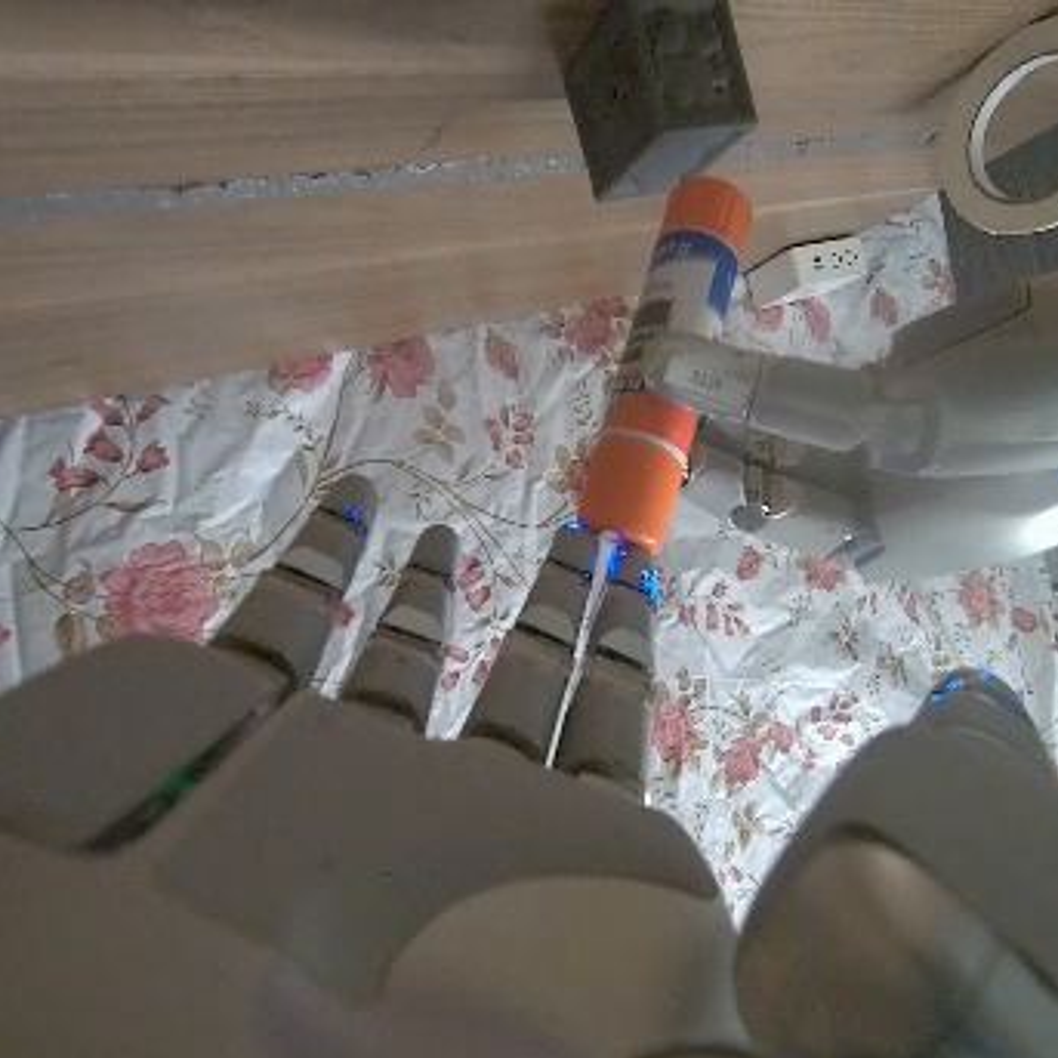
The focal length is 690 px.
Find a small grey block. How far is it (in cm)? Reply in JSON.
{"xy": [658, 90], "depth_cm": 27.4}
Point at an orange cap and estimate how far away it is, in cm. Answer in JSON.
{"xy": [707, 205], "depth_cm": 18.9}
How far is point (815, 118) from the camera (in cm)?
46.1
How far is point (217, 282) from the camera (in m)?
0.387
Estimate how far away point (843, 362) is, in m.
0.917
